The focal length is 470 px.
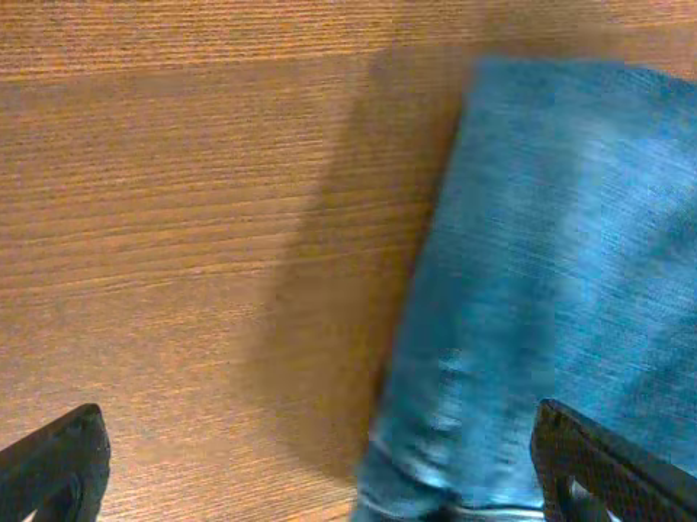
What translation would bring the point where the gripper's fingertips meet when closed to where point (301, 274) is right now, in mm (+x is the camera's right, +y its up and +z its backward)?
(-19, 27, -152)

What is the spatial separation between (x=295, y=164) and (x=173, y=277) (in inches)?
3.30

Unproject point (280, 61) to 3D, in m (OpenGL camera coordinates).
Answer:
(-0.034, 0.100, -0.235)

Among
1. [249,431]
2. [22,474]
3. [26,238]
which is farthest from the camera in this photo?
[249,431]

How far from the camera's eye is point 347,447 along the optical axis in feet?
0.858

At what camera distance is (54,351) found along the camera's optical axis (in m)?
0.220

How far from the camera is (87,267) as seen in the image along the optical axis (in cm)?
22.0

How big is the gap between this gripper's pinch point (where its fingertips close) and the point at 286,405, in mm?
164

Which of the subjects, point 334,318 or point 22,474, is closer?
point 22,474

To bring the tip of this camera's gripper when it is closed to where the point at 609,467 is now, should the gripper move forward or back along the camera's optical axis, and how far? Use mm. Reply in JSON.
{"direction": "back", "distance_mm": 22}

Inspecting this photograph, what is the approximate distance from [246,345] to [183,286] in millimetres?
44

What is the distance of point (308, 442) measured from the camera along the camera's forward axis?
256mm

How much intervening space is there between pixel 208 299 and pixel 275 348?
0.043 metres

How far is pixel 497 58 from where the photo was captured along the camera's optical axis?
10.31 inches

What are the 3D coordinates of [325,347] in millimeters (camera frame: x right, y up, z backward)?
(-13, -46, -253)

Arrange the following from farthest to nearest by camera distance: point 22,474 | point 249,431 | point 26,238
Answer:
point 249,431 > point 26,238 > point 22,474

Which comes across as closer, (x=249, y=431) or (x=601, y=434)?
(x=601, y=434)

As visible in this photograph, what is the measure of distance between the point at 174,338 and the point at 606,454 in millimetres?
204

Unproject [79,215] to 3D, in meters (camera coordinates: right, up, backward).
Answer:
(-0.129, 0.022, -0.217)

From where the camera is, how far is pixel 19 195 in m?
0.210

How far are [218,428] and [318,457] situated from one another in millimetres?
57

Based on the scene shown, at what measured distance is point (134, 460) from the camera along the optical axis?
233mm

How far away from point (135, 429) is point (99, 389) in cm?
2.8

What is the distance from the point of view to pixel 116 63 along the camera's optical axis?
216mm

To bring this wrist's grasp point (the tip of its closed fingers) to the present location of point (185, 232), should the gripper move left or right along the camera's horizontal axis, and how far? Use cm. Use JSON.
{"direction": "left", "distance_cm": 7.6}

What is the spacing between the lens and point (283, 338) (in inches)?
9.74

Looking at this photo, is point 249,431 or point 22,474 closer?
point 22,474
